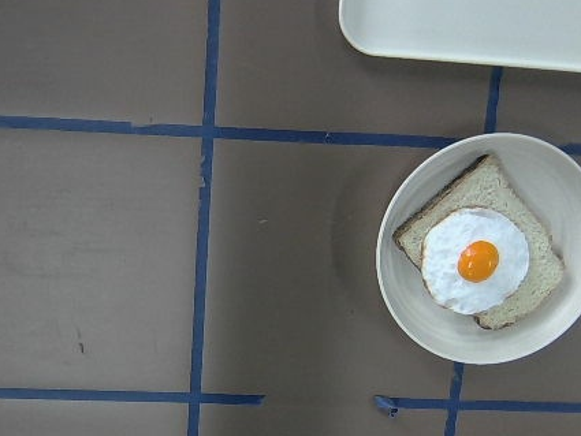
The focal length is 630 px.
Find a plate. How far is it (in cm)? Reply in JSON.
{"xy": [546, 175], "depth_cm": 53.6}
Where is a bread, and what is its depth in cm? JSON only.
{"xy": [481, 185], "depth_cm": 53.2}
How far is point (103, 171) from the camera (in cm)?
53.6
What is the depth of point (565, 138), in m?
0.546
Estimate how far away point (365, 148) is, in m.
0.541
